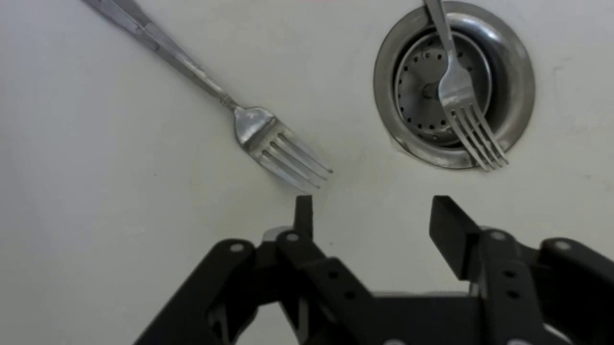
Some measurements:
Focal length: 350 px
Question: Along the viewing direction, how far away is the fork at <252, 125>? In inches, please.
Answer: 8.6 inches

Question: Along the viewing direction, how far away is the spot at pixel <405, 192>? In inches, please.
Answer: 9.0 inches

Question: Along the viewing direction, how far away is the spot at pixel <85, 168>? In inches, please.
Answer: 8.1 inches

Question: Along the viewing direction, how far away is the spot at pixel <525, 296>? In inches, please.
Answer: 3.4 inches

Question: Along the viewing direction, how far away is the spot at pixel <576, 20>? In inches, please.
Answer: 9.5 inches

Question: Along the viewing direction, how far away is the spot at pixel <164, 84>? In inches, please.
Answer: 8.4 inches

